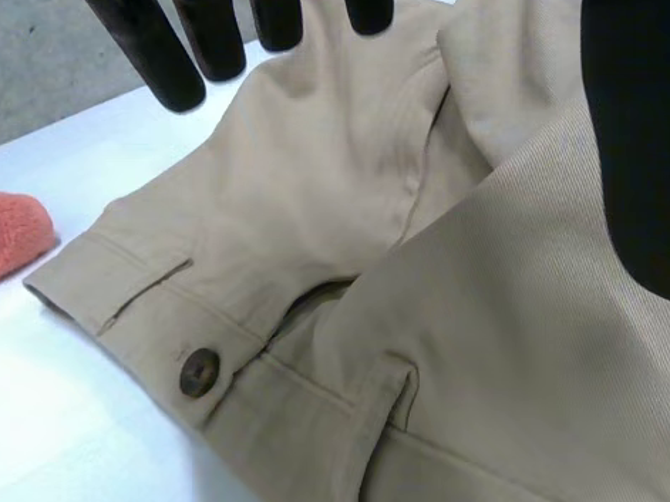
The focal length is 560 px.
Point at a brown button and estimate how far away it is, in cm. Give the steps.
Pixel: (199, 371)
Edge pixels: (187, 396), (210, 350)
Apparent span = sqrt((210 - 187)^2 + (396 - 350)^2) = 51 px
Real span: about 2.1 cm
Distance from the camera = focal length * real span / apparent span = 560 * 2.1 / 51 = 23.1 cm
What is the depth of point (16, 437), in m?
0.232
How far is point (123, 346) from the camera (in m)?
0.255
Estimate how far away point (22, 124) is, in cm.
63.7
